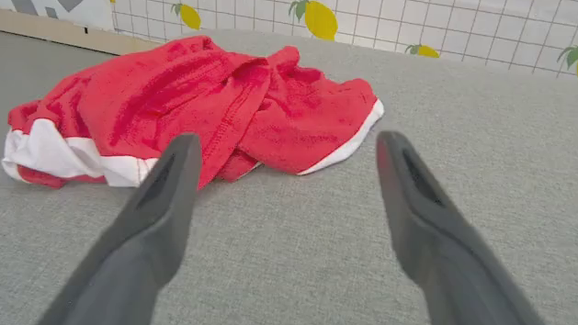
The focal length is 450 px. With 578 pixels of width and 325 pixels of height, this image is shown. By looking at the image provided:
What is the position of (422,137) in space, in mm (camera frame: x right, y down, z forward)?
(104, -21, 355)

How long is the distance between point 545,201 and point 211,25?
3.089 ft

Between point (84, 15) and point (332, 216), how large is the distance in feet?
3.805

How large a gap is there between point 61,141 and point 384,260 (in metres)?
0.214

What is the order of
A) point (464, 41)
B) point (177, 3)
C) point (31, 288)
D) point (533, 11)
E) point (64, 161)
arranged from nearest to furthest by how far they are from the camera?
point (31, 288)
point (64, 161)
point (533, 11)
point (464, 41)
point (177, 3)

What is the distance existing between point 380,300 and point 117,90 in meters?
0.210

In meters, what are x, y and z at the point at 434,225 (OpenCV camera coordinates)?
(0.025, 0.011, 0.081)

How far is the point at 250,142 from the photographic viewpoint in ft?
0.980

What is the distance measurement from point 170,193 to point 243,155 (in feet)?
0.709

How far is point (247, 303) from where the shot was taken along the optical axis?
0.243 meters

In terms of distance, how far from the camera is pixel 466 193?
1.008 ft

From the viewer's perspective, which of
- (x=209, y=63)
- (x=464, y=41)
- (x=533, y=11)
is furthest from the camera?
(x=464, y=41)

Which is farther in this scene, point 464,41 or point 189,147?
point 464,41

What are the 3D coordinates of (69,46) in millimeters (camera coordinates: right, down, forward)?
(-656, -348, 1271)

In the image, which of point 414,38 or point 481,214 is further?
point 414,38

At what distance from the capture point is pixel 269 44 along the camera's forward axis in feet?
1.672

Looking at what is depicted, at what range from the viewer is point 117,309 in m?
0.068

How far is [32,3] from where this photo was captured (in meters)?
1.200

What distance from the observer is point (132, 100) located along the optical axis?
0.290 metres

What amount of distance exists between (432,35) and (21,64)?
3.507 ft

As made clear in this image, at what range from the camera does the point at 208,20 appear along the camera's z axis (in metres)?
1.083

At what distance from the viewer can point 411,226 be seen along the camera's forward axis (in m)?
0.085

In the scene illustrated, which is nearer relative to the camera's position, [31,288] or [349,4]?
[31,288]
